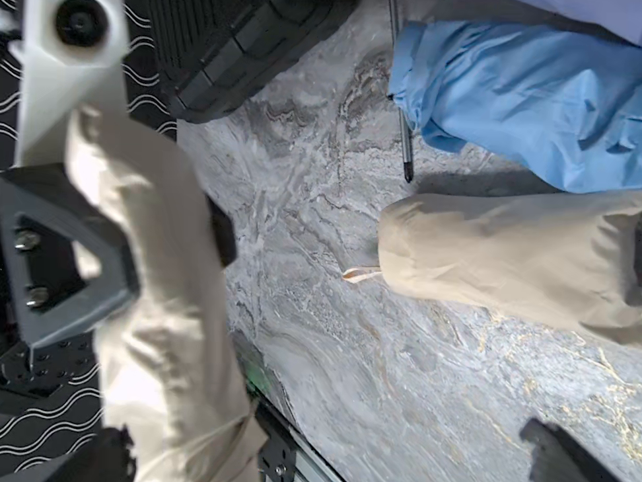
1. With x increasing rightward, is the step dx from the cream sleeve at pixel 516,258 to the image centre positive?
no
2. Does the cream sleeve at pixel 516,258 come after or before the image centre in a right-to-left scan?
before
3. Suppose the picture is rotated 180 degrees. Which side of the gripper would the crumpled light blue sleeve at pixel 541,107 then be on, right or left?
left
